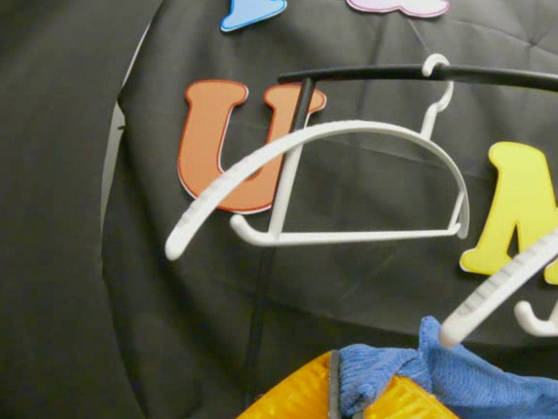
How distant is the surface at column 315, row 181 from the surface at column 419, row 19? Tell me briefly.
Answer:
~445mm
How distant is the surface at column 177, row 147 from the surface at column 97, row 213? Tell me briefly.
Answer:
~244mm
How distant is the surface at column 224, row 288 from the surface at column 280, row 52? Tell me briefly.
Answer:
~568mm
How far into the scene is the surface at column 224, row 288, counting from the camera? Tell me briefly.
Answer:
Depth: 644mm.
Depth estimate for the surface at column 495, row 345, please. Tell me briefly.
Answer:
Close to 455mm.
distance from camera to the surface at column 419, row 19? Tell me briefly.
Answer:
476mm.
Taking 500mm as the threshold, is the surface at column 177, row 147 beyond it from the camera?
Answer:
yes
